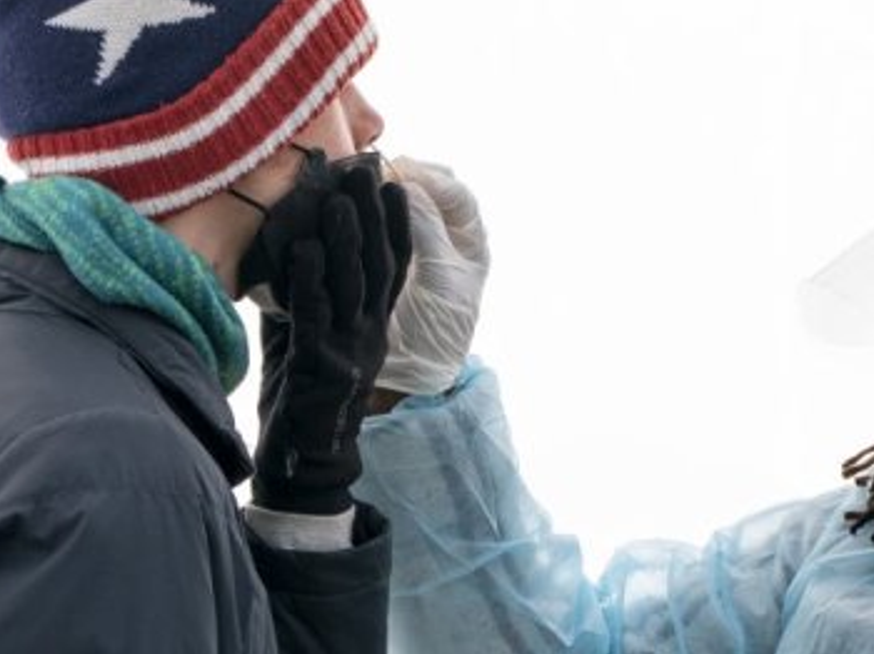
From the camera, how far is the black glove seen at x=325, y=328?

1.87 meters

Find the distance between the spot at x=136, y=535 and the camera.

1.62 meters

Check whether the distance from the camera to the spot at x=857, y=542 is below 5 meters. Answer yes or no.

Yes

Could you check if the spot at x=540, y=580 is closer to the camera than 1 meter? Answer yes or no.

No

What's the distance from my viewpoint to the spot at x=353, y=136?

1.90 meters

